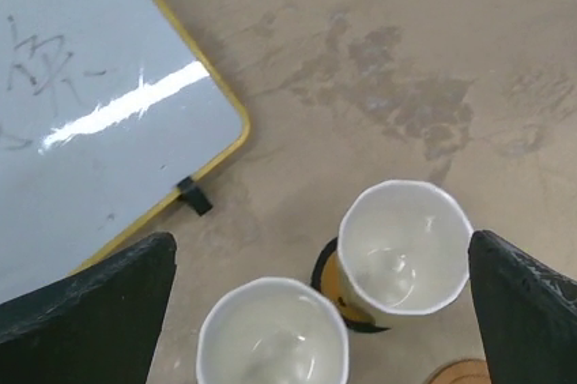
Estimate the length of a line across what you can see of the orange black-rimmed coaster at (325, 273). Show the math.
Physical span ≈ 6.8 cm
Edges: (320, 255), (363, 332)
Apparent span = sqrt((363 - 320)^2 + (332 - 255)^2) = 88 px
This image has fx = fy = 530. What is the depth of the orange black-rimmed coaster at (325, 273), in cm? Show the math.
Distance = focal length * physical span / apparent span = 530 * 6.8 / 88 = 41.0 cm
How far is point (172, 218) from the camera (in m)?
0.43
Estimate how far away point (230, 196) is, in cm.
44.0
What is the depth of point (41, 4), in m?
0.37
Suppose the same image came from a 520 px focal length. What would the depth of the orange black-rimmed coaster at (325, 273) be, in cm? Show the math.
Distance = focal length * physical span / apparent span = 520 * 6.8 / 88 = 40.2 cm
